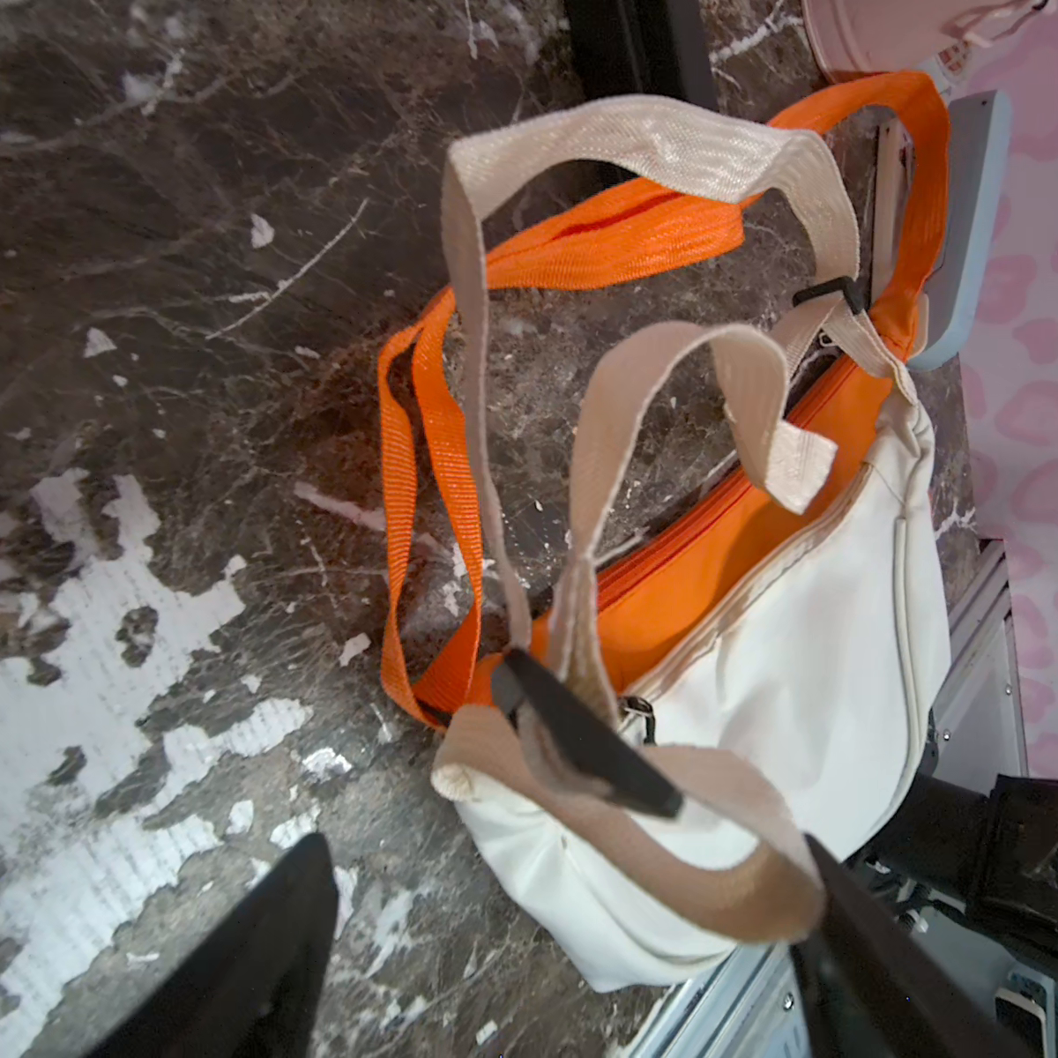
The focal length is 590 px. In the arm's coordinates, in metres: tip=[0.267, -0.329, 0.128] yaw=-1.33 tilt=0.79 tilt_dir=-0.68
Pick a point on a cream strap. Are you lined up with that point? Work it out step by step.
Cream strap: pixel (643, 156)
Where the gripper would land, going straight down: (324, 692)
Offset right in the picture ≈ 0.075 m
Offset up in the picture ≈ 0.153 m
Picture right, in the arm's axes = (cos(yaw), sin(yaw)) = (cos(-1.33), sin(-1.33)) = (0.238, -0.971)
Picture up, in the arm's axes = (-sin(yaw), cos(yaw)) = (0.971, 0.238)
Move = offset right × picture right + offset up × picture up = 0.075 × (0.238, -0.971) + 0.153 × (0.971, 0.238) = (0.166, -0.036) m
Goal = tip + move = (0.267, -0.329) + (0.166, -0.036) = (0.433, -0.365) m
Distance to move = √(0.166² + (-0.036)²) = 0.170 m
Lined up (within 0.02 m)? 0.170 ≥ 0.02, so no
